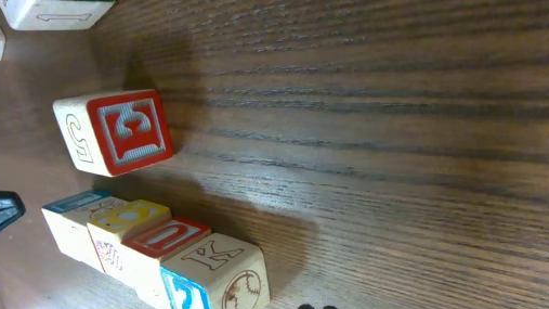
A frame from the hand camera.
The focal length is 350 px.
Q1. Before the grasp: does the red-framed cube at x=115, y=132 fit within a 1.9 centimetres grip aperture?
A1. no

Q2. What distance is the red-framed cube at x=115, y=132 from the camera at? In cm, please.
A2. 13.6

